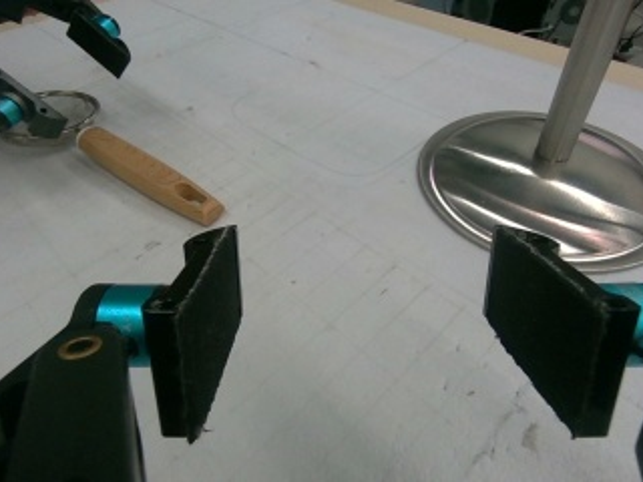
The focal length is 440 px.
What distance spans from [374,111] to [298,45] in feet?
0.46

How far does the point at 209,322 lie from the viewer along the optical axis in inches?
3.38

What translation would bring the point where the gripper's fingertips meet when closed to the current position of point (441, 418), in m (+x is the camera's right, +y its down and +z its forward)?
(0.038, 0.062, 0.056)

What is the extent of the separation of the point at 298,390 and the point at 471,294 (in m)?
0.09

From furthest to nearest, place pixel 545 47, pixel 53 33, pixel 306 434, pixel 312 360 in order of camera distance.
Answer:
1. pixel 53 33
2. pixel 545 47
3. pixel 312 360
4. pixel 306 434

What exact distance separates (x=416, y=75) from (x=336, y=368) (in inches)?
10.68

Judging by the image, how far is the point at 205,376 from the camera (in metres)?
0.08

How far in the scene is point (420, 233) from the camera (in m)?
0.24

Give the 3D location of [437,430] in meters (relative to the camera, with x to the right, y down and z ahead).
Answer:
(0.044, 0.072, 0.165)

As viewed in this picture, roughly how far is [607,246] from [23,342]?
285 millimetres

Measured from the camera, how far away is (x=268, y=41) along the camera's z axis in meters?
0.42

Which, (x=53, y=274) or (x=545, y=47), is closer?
(x=53, y=274)

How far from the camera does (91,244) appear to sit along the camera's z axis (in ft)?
0.80

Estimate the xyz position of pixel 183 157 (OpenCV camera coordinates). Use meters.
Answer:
(-0.094, -0.057, 0.296)

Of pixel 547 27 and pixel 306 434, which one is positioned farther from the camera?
pixel 547 27

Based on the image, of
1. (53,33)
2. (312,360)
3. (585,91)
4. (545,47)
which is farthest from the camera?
(53,33)

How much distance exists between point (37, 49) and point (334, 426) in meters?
0.48

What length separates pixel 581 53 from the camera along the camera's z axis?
0.687ft

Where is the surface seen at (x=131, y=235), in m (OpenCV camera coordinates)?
(-0.107, -0.003, 0.245)

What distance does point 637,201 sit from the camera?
0.23 metres

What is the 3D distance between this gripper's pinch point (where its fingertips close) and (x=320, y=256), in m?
0.12

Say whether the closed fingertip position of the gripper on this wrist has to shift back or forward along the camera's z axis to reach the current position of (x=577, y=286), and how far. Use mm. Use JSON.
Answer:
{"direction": "back", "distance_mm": 37}

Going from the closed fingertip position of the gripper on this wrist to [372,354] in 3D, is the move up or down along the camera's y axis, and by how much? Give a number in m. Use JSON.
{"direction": "down", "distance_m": 0.043}

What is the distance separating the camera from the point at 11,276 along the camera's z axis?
22.9 cm

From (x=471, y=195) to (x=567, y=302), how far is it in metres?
0.18

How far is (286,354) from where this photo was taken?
0.19 metres

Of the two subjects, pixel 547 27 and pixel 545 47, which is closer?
pixel 545 47
